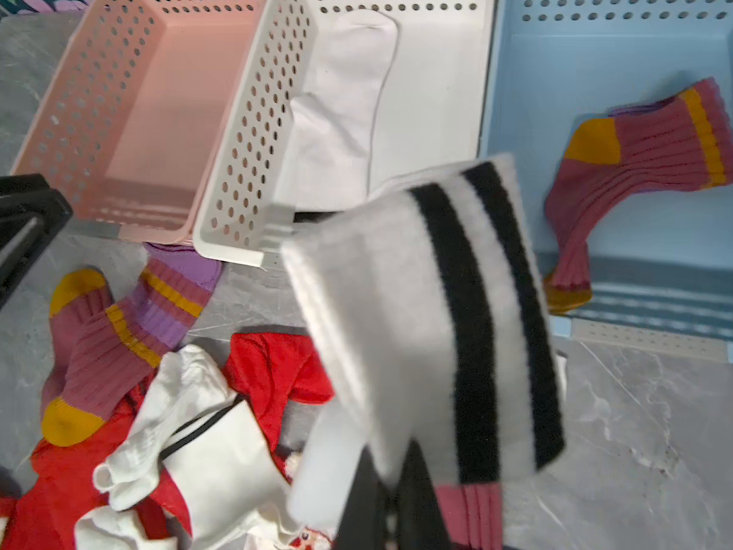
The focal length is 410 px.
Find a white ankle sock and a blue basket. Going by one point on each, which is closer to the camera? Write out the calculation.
White ankle sock: at (326, 155), depth ≈ 40.8 cm
Blue basket: at (725, 270), depth ≈ 31.1 cm
Compare the depths: 31.1 < 40.8
Answer: blue basket
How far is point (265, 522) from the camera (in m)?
0.29
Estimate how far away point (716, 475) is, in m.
0.28
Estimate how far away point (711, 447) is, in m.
0.28
